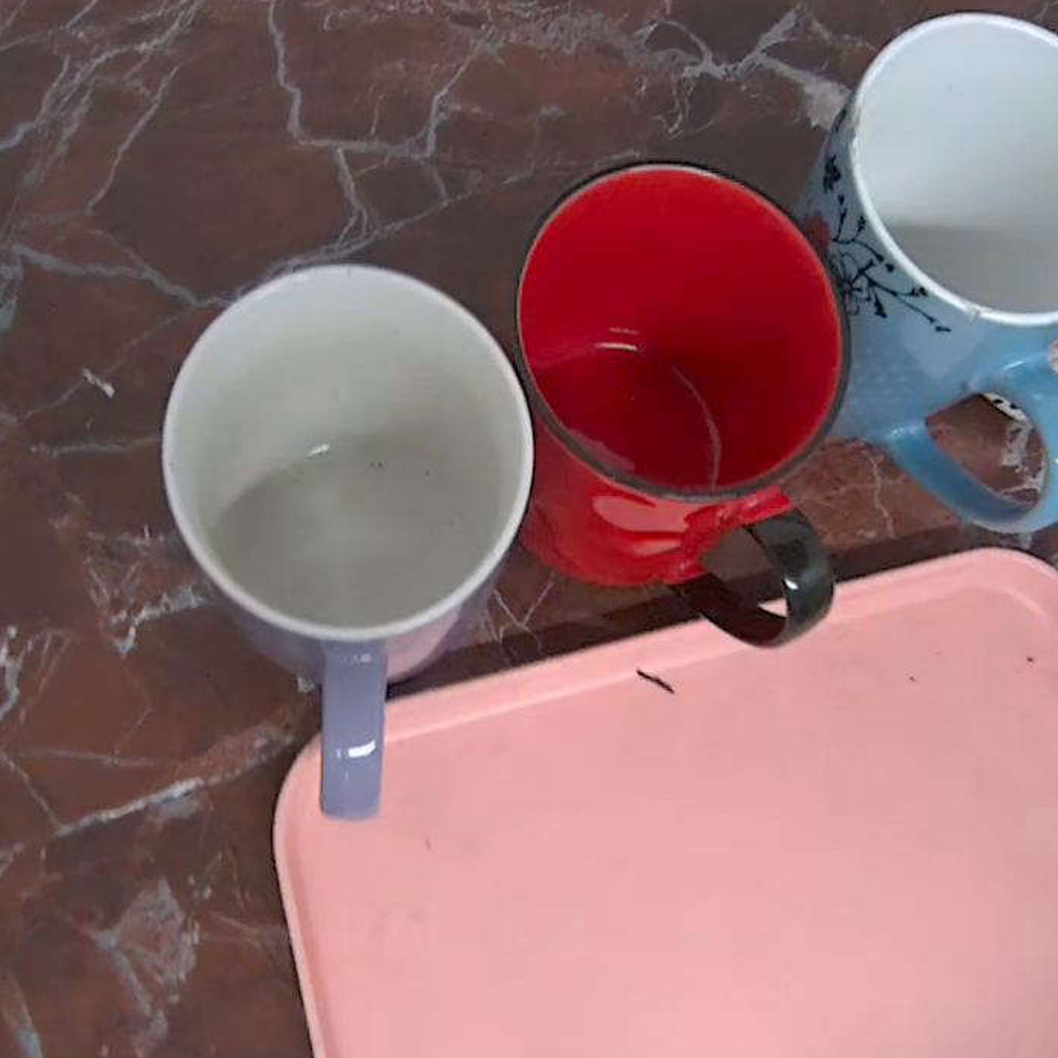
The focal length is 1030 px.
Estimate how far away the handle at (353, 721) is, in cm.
23.4
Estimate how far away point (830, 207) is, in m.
0.263
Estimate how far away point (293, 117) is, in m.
0.358
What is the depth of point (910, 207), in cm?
29.8
